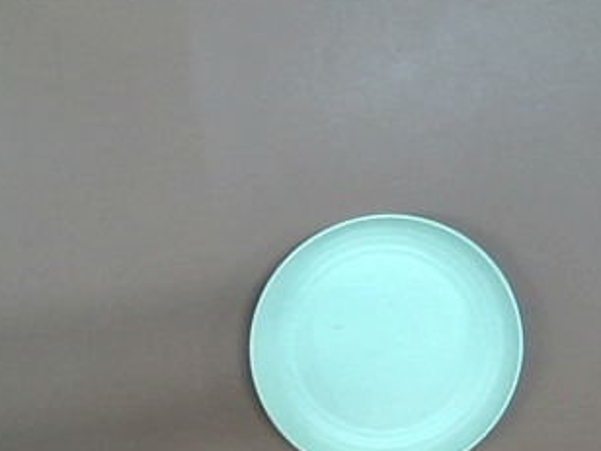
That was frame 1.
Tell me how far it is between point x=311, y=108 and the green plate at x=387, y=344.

About 206 mm apart.

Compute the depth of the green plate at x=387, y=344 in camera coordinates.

It's roughly 637 mm from the lens.

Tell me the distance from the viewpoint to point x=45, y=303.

That's 650 mm.

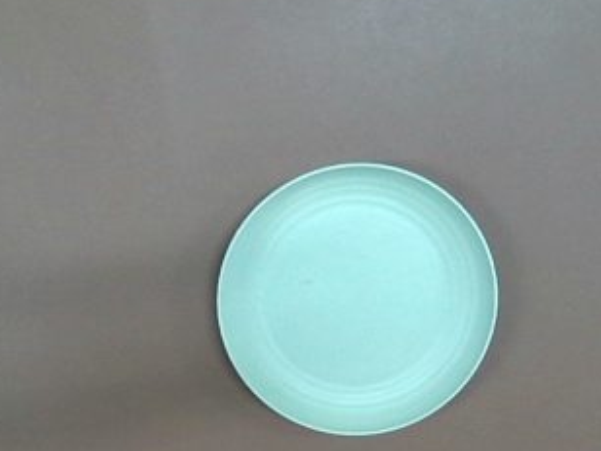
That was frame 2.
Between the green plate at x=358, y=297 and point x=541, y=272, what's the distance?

Just about 153 mm.

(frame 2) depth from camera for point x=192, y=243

That's 625 mm.

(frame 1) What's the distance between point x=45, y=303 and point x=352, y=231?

~271 mm

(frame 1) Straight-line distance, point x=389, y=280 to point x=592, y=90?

Estimated: 221 mm.

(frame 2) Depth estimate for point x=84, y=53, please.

Around 606 mm.

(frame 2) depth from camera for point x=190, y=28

Roughly 602 mm from the viewpoint.

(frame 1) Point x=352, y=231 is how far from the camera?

Approximately 627 mm.

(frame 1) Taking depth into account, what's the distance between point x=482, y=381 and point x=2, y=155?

Approximately 447 mm.

